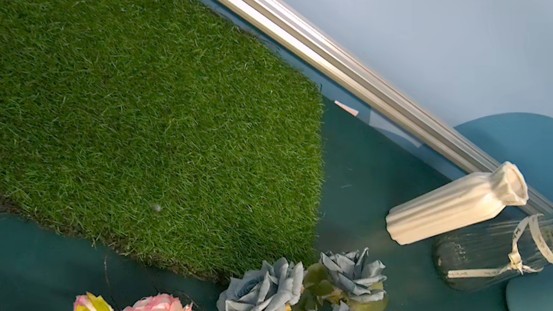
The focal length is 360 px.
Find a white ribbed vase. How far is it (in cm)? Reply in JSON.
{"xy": [464, 203], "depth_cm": 45.6}
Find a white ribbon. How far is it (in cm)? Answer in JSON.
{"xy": [528, 221], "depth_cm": 49.3}
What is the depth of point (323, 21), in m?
0.48
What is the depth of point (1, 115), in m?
0.31
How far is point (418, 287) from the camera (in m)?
0.55
